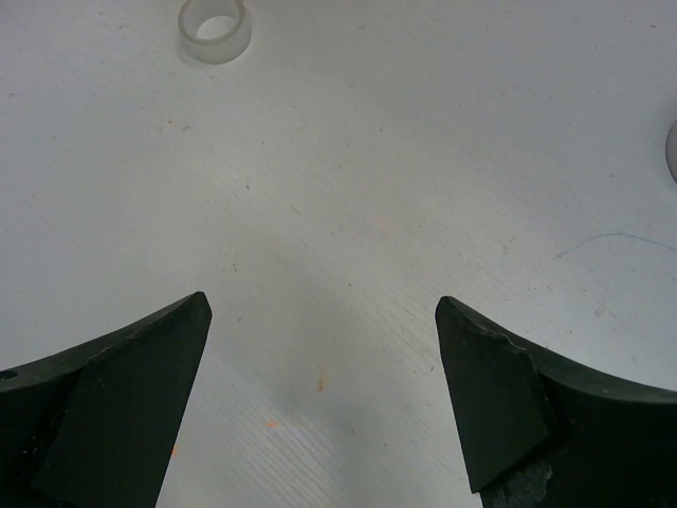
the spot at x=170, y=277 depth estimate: 10.6 in
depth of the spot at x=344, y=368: 9.8 in
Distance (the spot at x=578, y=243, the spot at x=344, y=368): 6.5 in
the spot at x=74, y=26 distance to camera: 12.8 in
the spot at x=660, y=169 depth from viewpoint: 10.5 in
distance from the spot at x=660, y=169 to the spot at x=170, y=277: 12.9 in
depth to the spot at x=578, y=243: 10.2 in
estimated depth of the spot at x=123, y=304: 10.5 in
